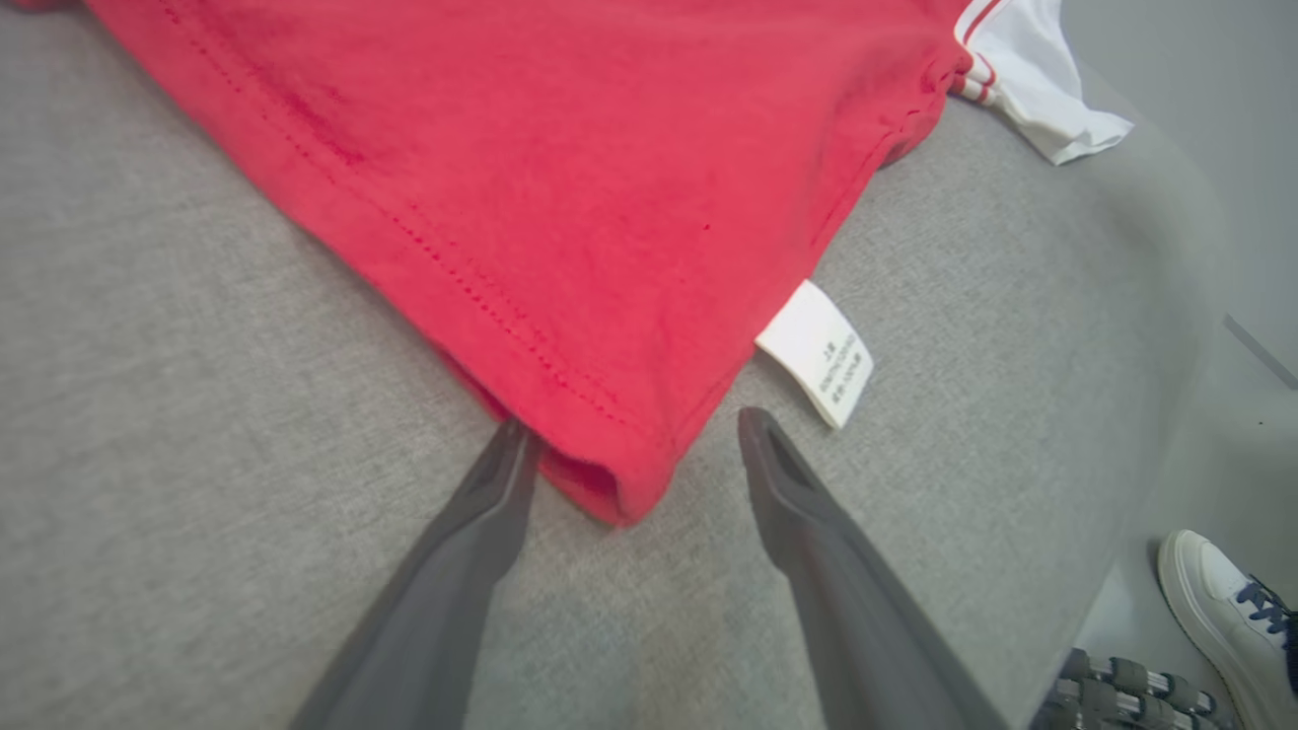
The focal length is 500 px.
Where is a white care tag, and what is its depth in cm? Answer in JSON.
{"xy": [808, 338], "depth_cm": 12.0}
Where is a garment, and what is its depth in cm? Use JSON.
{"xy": [579, 165], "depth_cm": 12.3}
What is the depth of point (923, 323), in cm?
15.0
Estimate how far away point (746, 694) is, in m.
0.09
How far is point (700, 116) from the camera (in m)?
0.14
